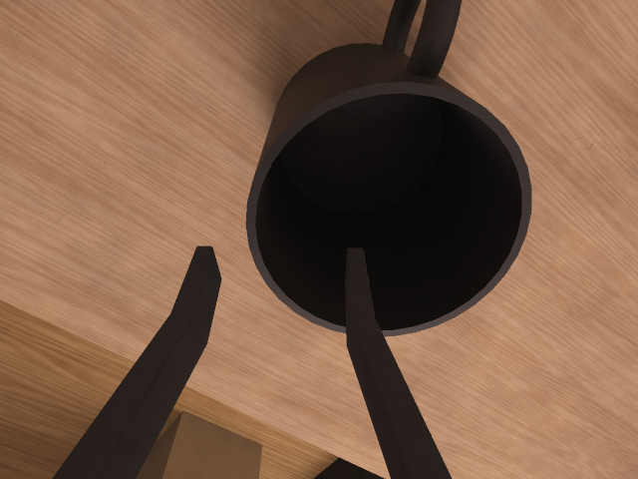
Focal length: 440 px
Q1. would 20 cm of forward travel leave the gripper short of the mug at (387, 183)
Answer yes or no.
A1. no

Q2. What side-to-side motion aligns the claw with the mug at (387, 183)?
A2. 4.6 cm right

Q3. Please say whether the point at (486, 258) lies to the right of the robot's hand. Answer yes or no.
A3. yes

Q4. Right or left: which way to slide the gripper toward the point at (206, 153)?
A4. left

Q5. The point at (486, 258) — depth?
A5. about 15.6 cm

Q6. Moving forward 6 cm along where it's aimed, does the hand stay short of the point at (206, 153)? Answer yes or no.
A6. yes

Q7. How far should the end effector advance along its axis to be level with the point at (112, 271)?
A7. about 7.6 cm

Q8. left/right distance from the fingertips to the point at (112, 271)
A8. 11.7 cm left

